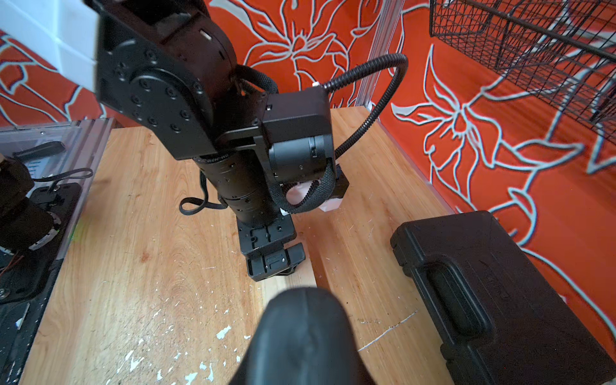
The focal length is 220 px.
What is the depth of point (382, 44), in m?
0.62
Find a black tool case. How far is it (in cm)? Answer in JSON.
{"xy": [514, 336], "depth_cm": 27.6}
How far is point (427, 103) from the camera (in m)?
0.53
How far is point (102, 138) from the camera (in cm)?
51.1
